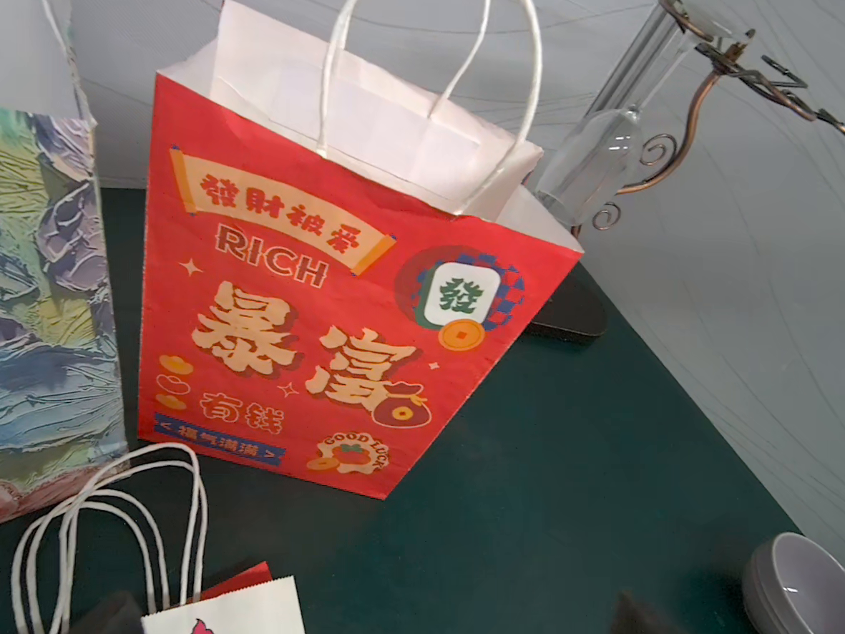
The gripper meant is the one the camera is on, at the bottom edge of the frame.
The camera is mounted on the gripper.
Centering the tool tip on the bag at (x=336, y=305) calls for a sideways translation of 21 millimetres left.
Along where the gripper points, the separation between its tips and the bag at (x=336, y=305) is 186 millimetres.
